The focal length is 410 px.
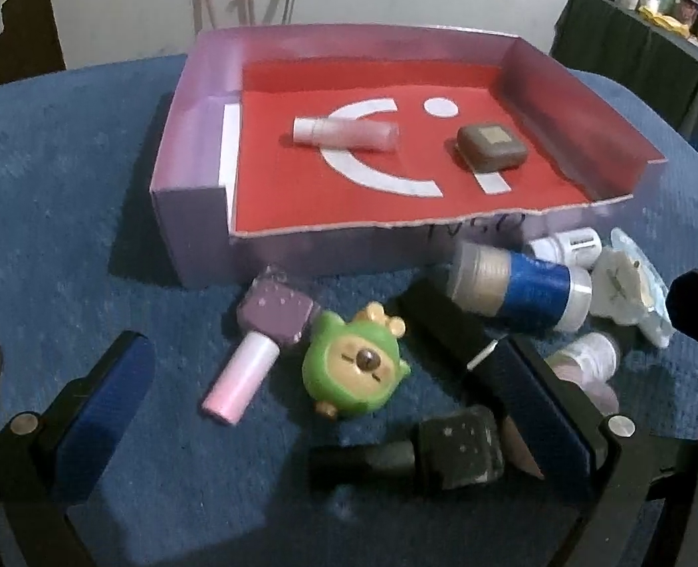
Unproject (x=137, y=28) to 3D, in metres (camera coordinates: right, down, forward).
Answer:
(-0.698, -0.825, 1.031)

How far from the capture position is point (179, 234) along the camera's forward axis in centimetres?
17.6

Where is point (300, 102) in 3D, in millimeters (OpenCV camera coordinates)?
(-41, -156, 329)

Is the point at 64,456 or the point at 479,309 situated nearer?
the point at 64,456

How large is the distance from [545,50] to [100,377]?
1679mm

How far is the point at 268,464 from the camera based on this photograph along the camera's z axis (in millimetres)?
159

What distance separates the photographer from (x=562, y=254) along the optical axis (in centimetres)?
21.4

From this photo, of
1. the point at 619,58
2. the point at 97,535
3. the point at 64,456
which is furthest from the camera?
the point at 619,58

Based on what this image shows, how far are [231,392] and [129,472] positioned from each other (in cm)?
6.1

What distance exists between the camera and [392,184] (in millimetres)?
274

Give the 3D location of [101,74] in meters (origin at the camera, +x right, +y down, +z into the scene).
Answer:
(-0.283, -0.231, 0.362)

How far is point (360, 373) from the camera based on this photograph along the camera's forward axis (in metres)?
0.16

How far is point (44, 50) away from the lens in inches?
35.80

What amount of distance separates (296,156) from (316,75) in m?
0.10

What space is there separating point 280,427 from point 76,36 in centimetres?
151.2

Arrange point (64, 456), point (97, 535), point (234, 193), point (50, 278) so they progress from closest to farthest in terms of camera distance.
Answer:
point (64, 456) → point (97, 535) → point (50, 278) → point (234, 193)

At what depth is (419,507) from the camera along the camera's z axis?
6.02 inches

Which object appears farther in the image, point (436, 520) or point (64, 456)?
point (436, 520)

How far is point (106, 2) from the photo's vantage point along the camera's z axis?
937 mm

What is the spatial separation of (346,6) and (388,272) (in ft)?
4.00

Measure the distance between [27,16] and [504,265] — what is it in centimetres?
144.6

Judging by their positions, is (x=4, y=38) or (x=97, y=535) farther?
(x=4, y=38)

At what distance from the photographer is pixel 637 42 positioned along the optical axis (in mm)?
834
